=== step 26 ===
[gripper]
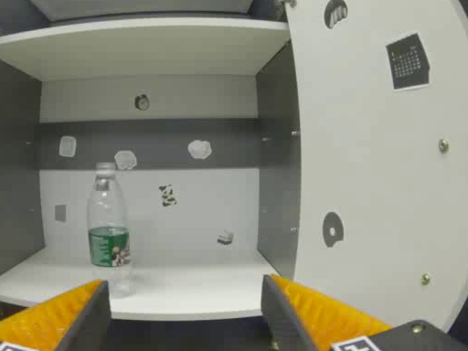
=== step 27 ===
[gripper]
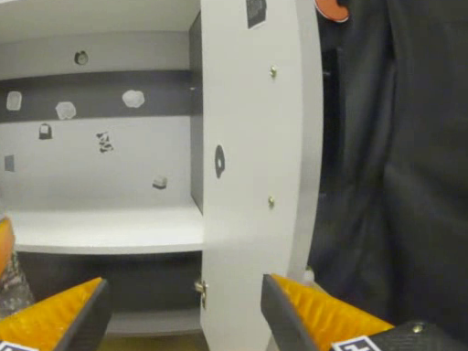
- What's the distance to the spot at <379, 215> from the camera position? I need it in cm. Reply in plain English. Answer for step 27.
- It's roughly 96.1 cm from the lens.
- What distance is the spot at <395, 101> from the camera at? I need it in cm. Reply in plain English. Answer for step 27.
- Roughly 87.8 cm from the viewpoint.
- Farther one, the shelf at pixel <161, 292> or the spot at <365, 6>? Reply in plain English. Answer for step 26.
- The more distant is the shelf at pixel <161, 292>.
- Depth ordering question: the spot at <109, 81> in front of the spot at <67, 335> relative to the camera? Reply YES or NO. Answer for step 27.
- NO.
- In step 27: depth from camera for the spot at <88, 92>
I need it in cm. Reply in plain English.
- Somewhere near 55.2 cm.
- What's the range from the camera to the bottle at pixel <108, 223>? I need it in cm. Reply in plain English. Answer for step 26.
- Roughly 41.1 cm.
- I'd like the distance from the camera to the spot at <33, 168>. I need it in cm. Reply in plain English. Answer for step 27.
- Roughly 54.0 cm.
